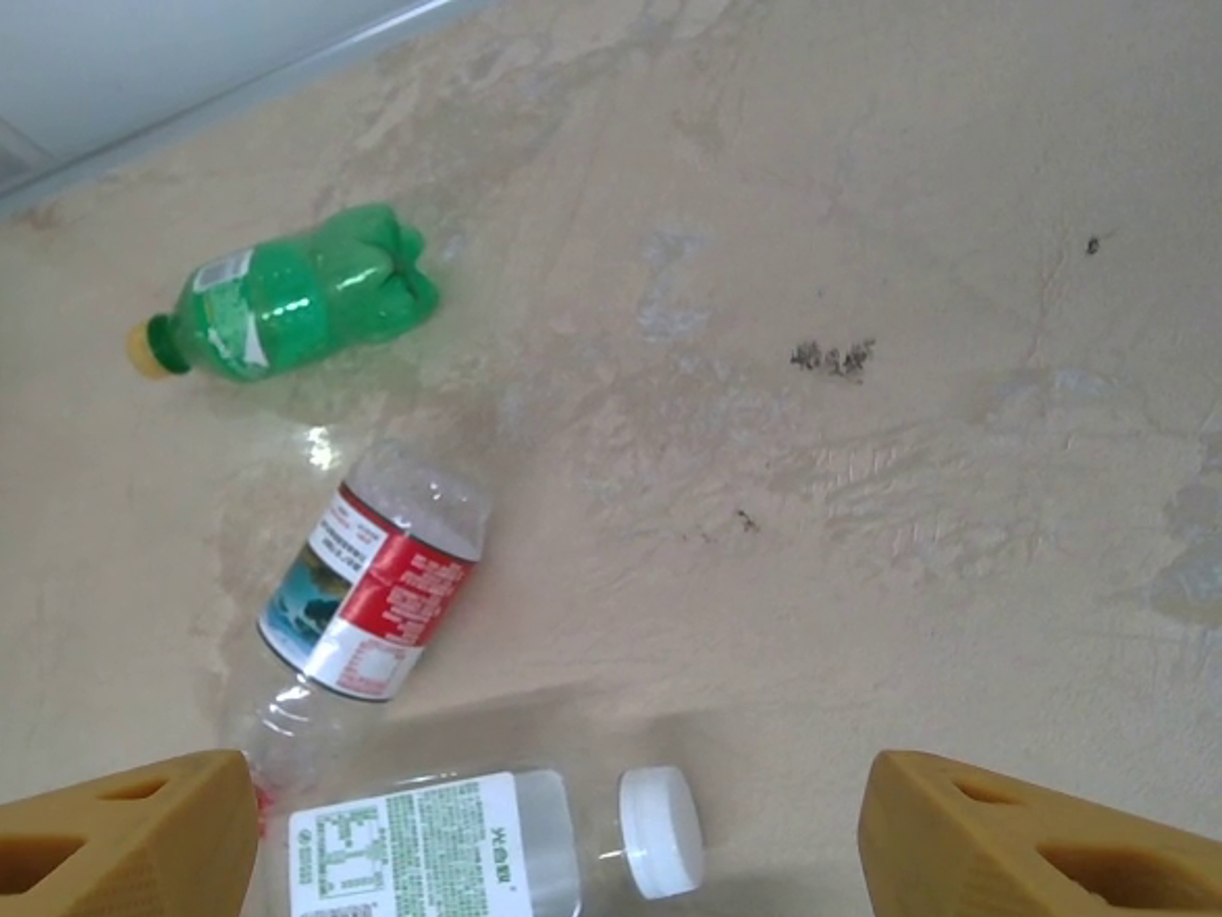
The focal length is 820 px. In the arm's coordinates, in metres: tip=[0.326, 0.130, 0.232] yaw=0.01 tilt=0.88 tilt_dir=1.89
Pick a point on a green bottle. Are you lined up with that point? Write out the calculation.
Green bottle: pixel (273, 306)
Going straight down, the gripper lands at: (782, 796)
Error right in the image ≈ -0.198 m
Error up in the image ≈ 0.208 m
Image right, in the arm's axes = (cos(yaw), sin(yaw)) = (cos(0.01), sin(0.01)) = (1.000, 0.010)
Image up, in the arm's axes = (-sin(yaw), cos(yaw)) = (-0.010, 1.000)
Move = error right × image right + error up × image up = -0.198 × (1.000, 0.010) + 0.208 × (-0.010, 1.000) = (-0.200, 0.206) m
New position = tip + move = (0.326, 0.130) + (-0.200, 0.206) = (0.126, 0.336) m
Distance to move = √((-0.200)² + 0.206²) = 0.287 m
Lined up (within 0.02 m)? 0.287 ≥ 0.02, so no
